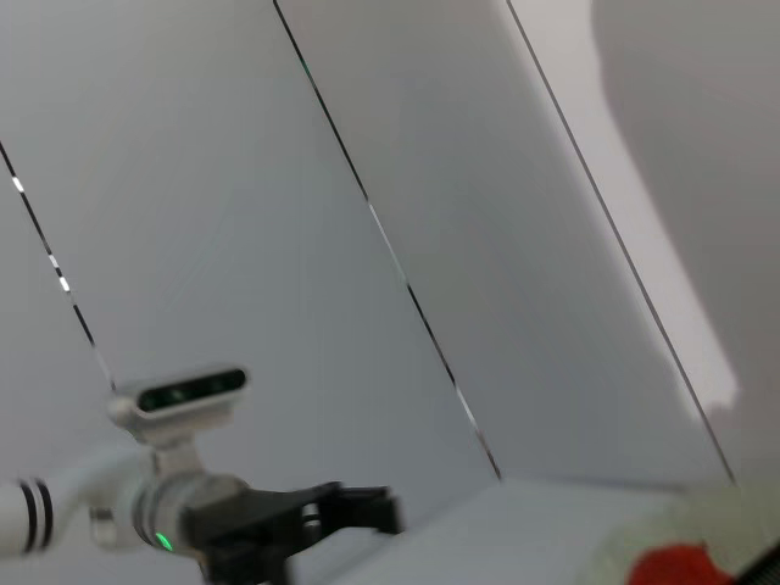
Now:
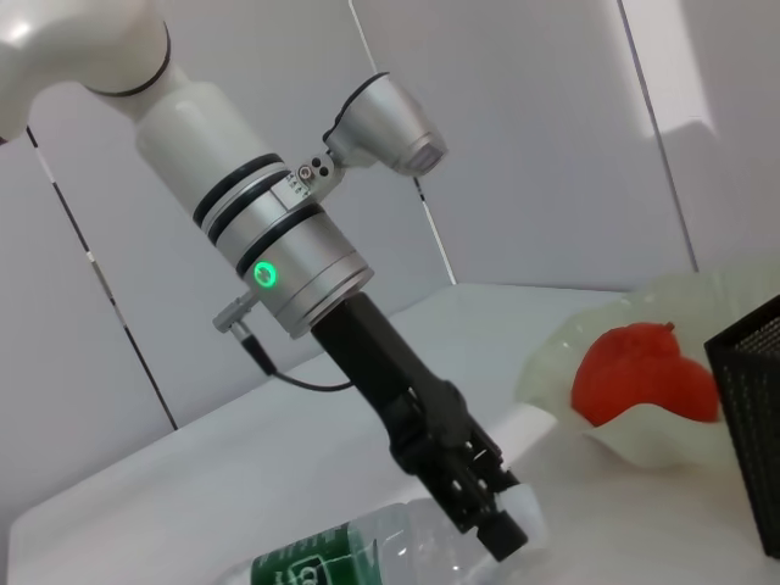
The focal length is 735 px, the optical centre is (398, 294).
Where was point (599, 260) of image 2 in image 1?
[638, 462]
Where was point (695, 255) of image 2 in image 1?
[727, 460]
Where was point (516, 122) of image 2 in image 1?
[545, 336]
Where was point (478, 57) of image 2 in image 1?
[506, 282]
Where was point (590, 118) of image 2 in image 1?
[612, 336]
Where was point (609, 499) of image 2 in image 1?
out of view
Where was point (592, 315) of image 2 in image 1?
[634, 530]
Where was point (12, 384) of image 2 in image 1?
out of view
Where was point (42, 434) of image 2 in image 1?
out of view
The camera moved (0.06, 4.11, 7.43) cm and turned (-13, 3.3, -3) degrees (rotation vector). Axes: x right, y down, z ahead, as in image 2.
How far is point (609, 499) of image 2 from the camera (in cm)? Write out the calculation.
Same point in image 1: out of view, so can't triangulate
Depth ≈ 42.7 cm
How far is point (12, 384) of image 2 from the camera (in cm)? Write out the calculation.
Same point in image 1: out of view, so can't triangulate
Depth ≈ 82.2 cm
